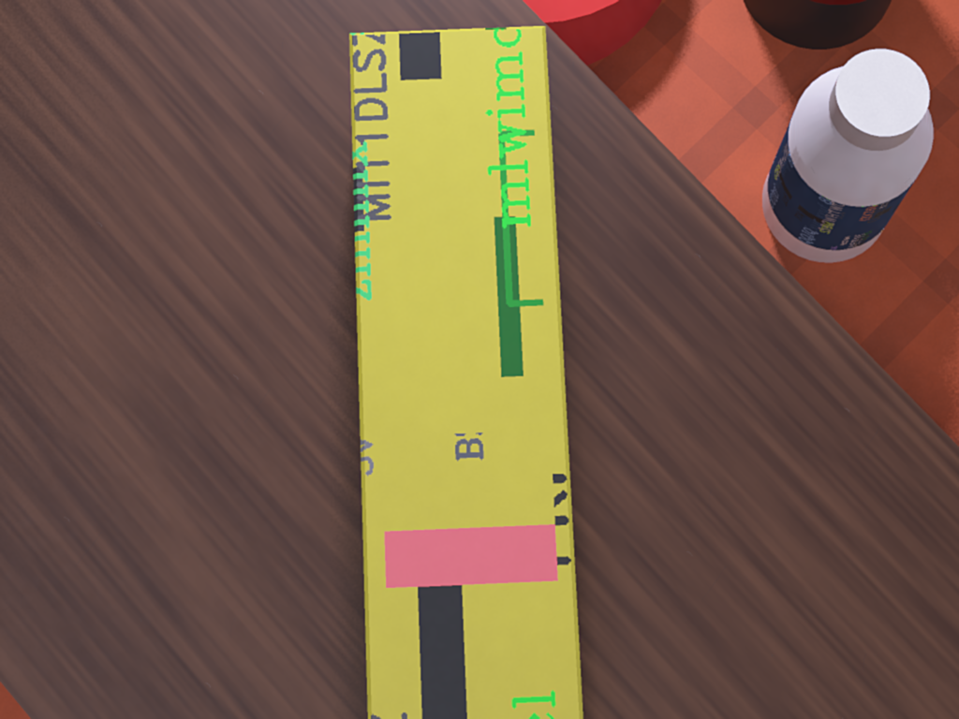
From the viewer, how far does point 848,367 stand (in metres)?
0.454

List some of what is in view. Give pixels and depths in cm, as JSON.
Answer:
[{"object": "bottle", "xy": [848, 156], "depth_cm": 63.9}]

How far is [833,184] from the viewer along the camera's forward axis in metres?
0.650

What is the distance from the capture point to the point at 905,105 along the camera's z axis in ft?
2.044

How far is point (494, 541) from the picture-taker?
0.405 metres

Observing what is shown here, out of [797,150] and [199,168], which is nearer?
[199,168]

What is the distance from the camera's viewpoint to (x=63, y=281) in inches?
18.08

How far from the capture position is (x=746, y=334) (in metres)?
0.456

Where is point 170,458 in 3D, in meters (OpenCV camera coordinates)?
(-0.071, 0.023, 0.448)

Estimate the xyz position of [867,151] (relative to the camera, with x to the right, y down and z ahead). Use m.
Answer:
(0.126, -0.068, 0.635)

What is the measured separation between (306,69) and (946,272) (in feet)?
1.081

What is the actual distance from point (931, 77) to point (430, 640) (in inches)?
16.51

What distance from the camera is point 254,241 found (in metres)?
0.462

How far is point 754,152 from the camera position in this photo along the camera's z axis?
732 millimetres

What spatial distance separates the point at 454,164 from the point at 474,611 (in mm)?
98

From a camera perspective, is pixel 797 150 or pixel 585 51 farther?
pixel 585 51

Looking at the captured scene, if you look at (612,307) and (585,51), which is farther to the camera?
(585,51)

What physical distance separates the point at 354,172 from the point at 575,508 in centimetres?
9.2
